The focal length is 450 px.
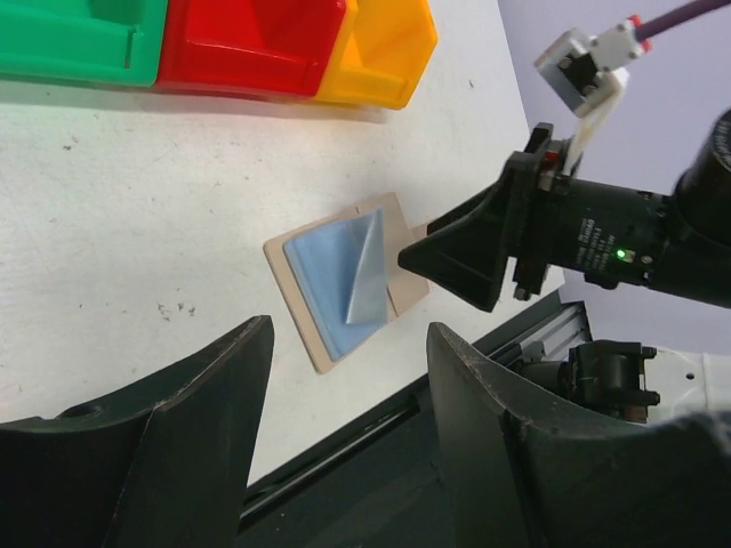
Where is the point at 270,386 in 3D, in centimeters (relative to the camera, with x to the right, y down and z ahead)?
(-6.2, 7.1, 29.8)

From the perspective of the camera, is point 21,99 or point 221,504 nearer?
point 221,504

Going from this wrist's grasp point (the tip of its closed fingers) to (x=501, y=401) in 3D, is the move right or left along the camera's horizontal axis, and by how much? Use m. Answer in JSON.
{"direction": "right", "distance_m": 0.030}

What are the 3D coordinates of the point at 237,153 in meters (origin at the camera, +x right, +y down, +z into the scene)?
(-0.087, -0.086, 0.308)

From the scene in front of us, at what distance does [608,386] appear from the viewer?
434mm

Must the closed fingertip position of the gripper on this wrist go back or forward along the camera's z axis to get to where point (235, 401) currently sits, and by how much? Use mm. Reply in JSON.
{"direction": "back", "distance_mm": 39}

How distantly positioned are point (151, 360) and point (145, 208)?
86 mm

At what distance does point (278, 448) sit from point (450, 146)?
15.45 inches

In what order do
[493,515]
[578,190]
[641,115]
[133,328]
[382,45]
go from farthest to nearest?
[641,115], [382,45], [578,190], [133,328], [493,515]

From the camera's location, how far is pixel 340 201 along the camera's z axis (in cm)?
37.8

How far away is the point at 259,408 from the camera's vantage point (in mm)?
136

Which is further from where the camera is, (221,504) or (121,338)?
(121,338)

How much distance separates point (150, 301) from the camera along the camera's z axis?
250mm

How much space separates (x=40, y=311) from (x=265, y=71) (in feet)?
0.624

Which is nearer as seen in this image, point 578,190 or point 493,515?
point 493,515

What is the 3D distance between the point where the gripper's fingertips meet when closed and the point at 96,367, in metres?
0.153

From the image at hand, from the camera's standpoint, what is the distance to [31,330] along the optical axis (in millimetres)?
208

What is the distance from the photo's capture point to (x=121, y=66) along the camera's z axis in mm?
224

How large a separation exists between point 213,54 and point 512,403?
255 millimetres

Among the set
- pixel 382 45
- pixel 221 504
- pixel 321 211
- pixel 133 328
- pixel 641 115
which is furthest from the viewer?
pixel 641 115

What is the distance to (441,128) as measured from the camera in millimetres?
526

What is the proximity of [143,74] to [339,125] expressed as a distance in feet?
0.617

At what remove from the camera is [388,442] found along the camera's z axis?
0.377m

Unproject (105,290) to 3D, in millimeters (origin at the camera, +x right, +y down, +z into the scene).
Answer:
(-135, 6, 234)

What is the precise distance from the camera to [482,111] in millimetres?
618

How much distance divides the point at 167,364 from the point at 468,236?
0.196m

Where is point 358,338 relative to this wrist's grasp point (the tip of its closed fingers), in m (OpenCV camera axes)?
(0.001, 0.031, 0.215)
